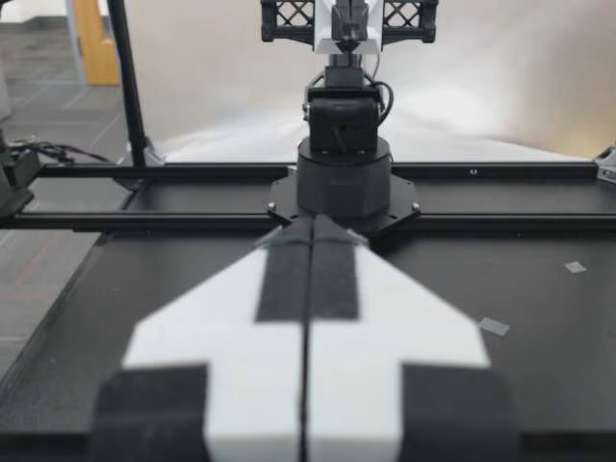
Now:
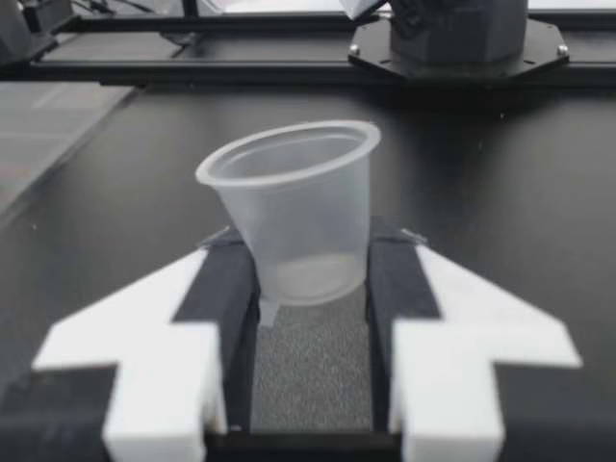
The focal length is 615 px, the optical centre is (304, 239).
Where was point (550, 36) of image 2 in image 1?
[408, 191]
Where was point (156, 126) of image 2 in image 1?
[127, 271]
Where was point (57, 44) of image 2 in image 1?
[33, 196]
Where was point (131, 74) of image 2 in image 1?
[98, 223]
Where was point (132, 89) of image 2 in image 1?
[101, 234]
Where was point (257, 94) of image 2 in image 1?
[200, 240]
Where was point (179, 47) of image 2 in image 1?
[131, 192]
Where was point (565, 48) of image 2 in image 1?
[417, 205]
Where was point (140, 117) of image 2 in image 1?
[113, 264]
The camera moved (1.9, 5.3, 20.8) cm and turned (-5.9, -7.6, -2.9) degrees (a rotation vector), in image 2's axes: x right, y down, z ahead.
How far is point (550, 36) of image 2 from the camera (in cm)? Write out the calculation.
Match in image 1: (408, 191)
Lens distortion: small
Without the rotation = (408, 191) rotated by (5.9, 7.6, 2.9) degrees = (500, 132)
Parallax in y = 132 - 36 = 96 px
Pixels from centre = 132 - 239 = -107 px
Depth = (focal length × move down - pixels from centre × move ahead) / parallax = (615 × 5.3 - (-107) × 20.8) / 96 = (3259.5 - (-2225.6)) / 96 = 5485.1 / 96 = 57.1 cm
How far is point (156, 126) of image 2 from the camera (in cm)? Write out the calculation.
Match in image 1: (127, 271)
Lens distortion: small
Without the rotation = (127, 271) rotated by (5.9, 7.6, 2.9) degrees = (213, 201)
Parallax in y = 201 - 126 = 75 px
Pixels from centre = 201 - 239 = -38 px
Depth = (focal length × move down - pixels from centre × move ahead) / parallax = (615 × 5.3 - (-38) × 20.8) / 75 = (3259.5 - (-790.4)) / 75 = 4049.9 / 75 = 54.0 cm
